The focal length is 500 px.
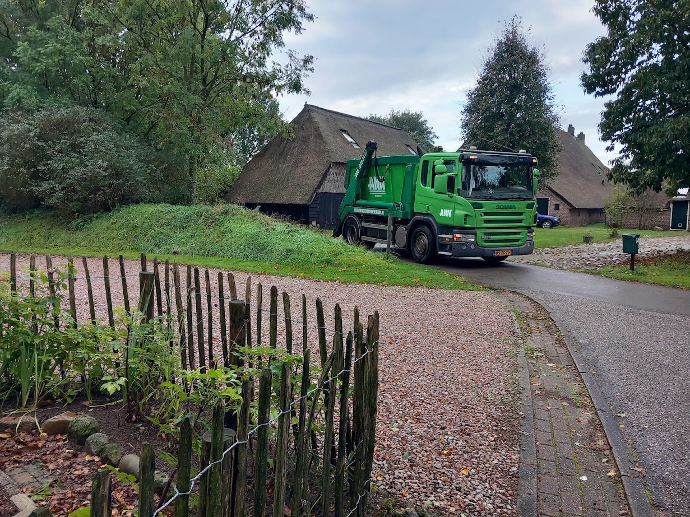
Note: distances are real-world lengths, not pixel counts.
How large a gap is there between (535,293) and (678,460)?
280 inches

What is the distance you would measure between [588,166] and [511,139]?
2114 cm

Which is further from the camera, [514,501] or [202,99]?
[202,99]

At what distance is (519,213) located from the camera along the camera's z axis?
44.6 feet

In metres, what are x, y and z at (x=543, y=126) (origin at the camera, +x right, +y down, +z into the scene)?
(11.55, -7.68, 29.09)

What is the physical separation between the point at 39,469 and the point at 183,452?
5.91 feet

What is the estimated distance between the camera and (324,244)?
1430cm

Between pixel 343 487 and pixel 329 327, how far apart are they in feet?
13.3

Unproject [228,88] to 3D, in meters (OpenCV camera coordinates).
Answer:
(-5.22, -7.67, 22.56)

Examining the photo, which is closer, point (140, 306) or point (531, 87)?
point (140, 306)

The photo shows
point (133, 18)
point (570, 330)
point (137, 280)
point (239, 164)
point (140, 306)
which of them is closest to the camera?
point (140, 306)

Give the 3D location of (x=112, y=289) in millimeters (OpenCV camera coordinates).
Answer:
(-4445, 601, 9602)

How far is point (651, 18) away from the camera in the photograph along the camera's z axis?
1411cm

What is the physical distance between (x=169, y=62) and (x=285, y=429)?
72.6 feet

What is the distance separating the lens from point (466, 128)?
3106cm

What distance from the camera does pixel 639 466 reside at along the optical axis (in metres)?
3.77

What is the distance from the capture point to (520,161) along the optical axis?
1357cm

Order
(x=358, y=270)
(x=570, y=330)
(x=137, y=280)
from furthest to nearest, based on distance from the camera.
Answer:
(x=358, y=270), (x=137, y=280), (x=570, y=330)

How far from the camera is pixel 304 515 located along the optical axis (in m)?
2.56

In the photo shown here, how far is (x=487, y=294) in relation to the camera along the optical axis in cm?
1042

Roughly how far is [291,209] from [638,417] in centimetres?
2291

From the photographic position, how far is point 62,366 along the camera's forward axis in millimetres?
3713

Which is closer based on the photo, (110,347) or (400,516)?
(400,516)
